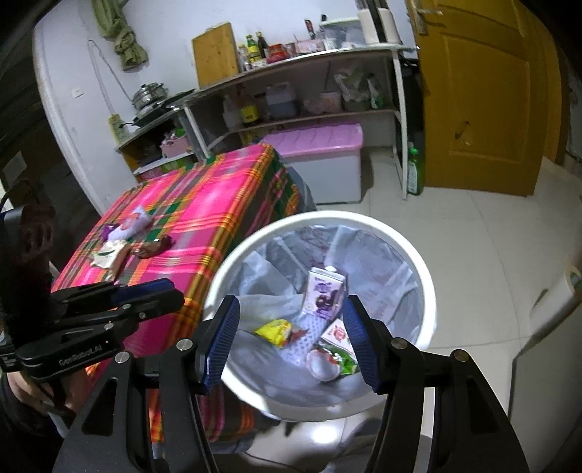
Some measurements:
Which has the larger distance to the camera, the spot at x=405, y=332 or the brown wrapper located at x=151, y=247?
the brown wrapper located at x=151, y=247

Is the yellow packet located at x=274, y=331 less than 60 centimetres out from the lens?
yes

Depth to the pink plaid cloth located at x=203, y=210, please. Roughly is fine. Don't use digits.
thirty-four centimetres

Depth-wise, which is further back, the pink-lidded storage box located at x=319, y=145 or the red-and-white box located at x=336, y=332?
the pink-lidded storage box

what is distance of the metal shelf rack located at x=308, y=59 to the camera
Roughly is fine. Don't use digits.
sixty-six centimetres

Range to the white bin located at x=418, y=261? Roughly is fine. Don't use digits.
twenty-one centimetres

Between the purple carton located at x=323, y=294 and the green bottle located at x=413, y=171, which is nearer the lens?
the purple carton

